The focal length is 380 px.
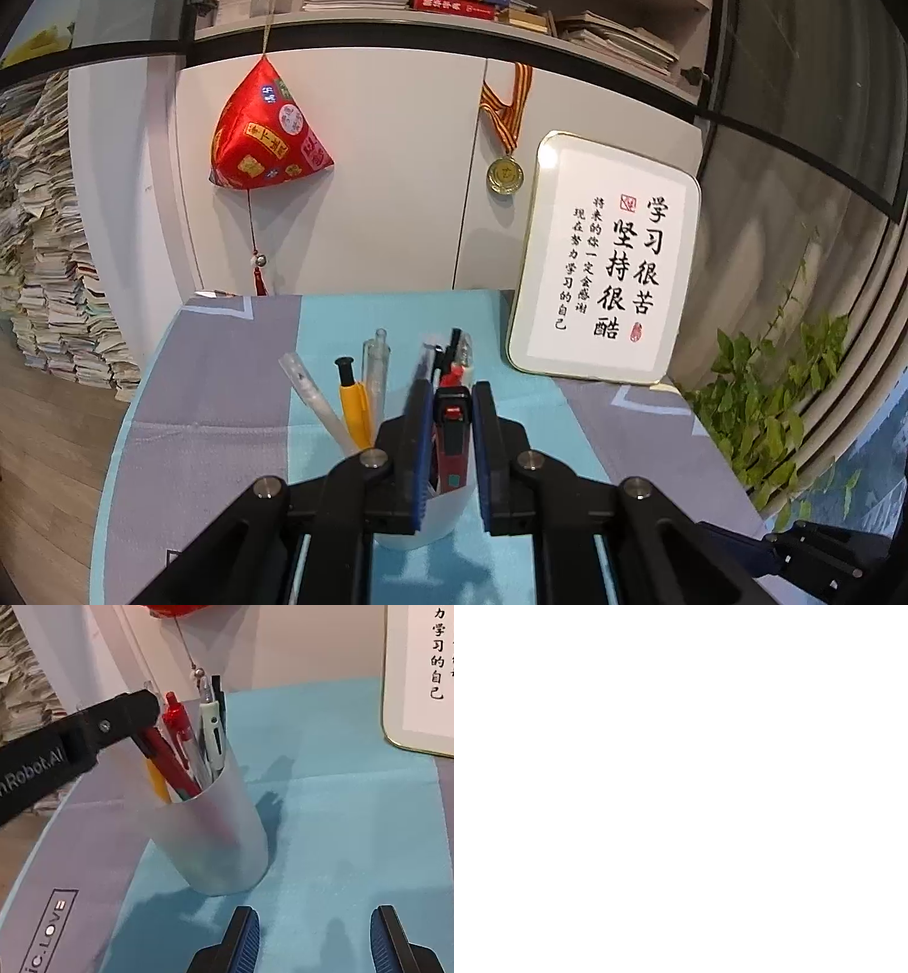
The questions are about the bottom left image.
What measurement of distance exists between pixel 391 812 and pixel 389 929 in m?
0.182

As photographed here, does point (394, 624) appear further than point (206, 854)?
Yes

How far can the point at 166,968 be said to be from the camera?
9.35 inches

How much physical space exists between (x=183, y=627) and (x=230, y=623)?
0.321 feet

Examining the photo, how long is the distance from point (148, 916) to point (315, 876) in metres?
0.133

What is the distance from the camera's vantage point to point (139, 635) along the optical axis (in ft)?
2.373

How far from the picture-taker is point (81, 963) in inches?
10.47

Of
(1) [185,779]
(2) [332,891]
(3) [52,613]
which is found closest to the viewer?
(1) [185,779]

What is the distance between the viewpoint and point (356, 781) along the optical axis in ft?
0.978

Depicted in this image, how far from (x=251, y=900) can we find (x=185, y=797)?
3.59 inches

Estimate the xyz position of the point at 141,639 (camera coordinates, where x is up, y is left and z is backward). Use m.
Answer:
(0.309, 0.190, -0.729)

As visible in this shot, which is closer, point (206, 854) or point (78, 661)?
point (206, 854)

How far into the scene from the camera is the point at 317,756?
0.339 metres

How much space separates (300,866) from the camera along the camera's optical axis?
0.259 metres

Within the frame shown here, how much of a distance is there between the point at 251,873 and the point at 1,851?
1679mm

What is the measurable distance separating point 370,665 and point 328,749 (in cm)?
35.5

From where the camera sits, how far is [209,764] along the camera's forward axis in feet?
0.751

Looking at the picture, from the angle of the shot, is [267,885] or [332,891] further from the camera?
[267,885]

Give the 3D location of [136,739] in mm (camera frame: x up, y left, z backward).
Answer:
(25, 47, -186)

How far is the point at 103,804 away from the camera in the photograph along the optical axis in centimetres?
41.2

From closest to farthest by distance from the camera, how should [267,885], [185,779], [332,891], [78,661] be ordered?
[185,779]
[332,891]
[267,885]
[78,661]

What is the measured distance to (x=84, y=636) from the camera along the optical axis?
68.6 cm

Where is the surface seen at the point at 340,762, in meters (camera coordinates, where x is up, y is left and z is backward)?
(0.024, -0.100, -0.323)
